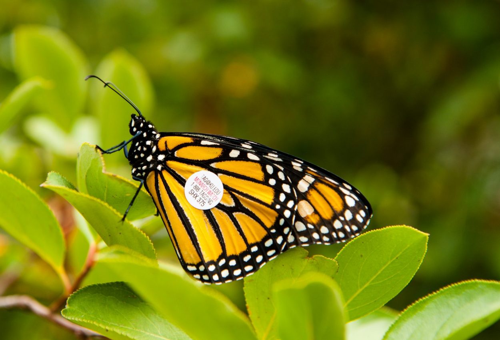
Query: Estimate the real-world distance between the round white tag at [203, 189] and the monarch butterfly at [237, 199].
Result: 16 mm
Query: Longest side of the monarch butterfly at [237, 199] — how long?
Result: 67 mm
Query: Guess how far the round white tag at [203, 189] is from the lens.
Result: 163 mm
